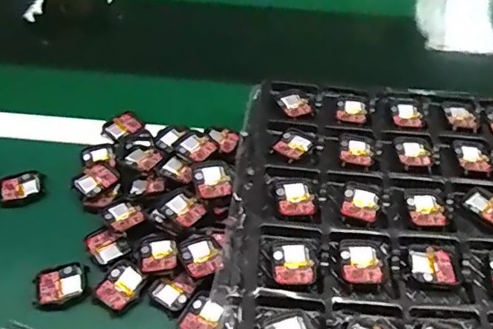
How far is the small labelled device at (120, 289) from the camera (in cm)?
46.9
